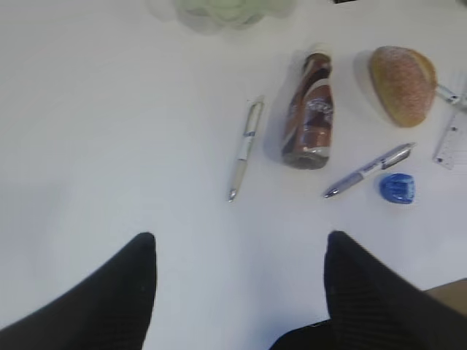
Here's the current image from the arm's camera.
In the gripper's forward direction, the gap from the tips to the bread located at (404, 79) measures 35.5 cm.
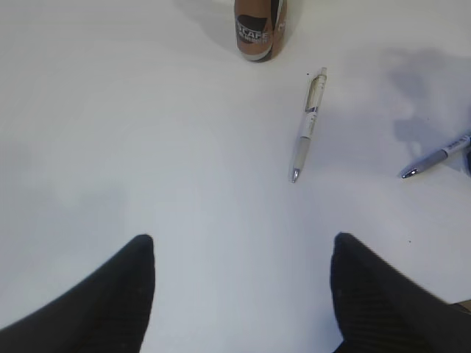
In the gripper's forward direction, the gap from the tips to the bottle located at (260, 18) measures 29.8 cm.
